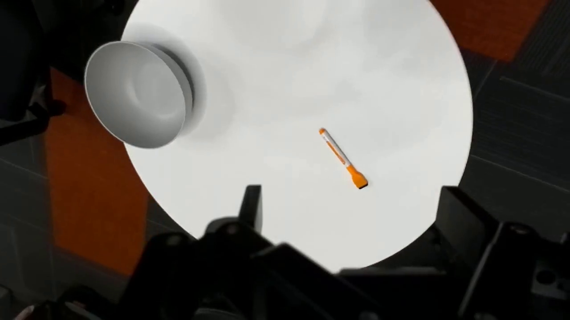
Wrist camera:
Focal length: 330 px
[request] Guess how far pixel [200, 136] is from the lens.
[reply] around 0.596 metres
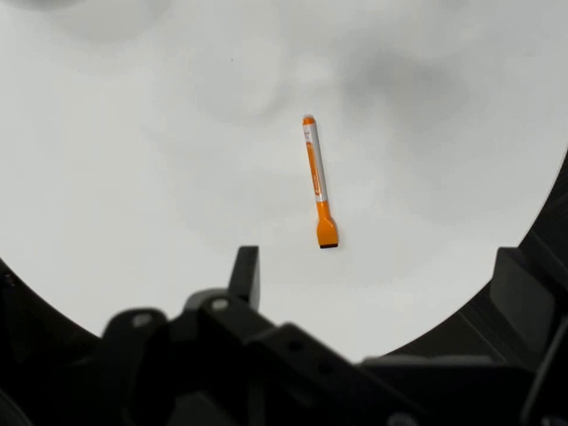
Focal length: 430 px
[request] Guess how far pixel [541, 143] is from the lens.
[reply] around 0.361 metres
